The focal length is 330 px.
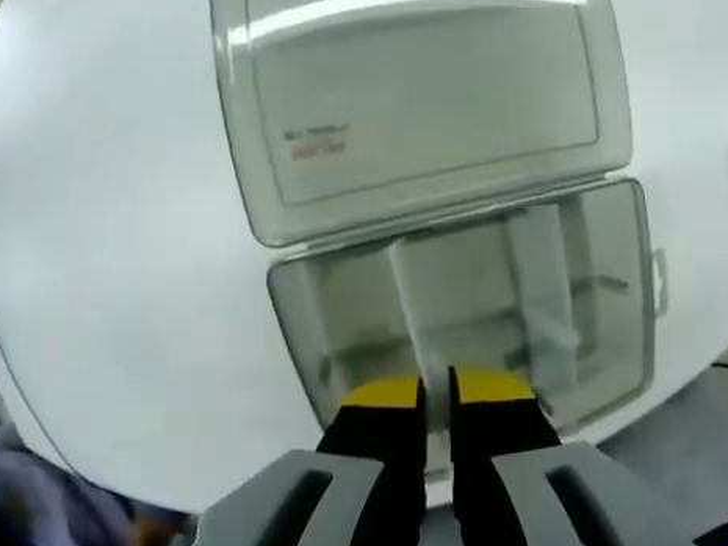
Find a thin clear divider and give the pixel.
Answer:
(414, 307)

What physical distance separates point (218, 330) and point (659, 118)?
0.313 meters

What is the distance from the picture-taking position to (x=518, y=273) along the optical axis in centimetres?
16.0

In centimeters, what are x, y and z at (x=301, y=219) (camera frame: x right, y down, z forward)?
(-2.4, -1.9, 12.2)

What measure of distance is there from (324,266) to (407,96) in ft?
0.295

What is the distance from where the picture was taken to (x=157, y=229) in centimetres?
16.9

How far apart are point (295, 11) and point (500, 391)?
144 millimetres

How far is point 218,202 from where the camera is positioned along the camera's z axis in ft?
0.538

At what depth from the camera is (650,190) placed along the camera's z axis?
14.9 cm

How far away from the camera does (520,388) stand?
0.082m

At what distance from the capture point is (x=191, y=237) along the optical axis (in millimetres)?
168

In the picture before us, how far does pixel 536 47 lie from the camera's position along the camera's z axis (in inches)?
3.84

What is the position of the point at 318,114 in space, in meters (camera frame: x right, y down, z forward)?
(-0.019, -0.057, 0.112)

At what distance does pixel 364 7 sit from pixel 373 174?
65 mm

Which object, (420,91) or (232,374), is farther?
(232,374)

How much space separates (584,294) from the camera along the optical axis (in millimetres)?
155

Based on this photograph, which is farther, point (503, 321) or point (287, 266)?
point (503, 321)

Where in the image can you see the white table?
(88,174)

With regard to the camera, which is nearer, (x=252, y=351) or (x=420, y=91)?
(x=420, y=91)

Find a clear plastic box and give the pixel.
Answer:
(291, 330)
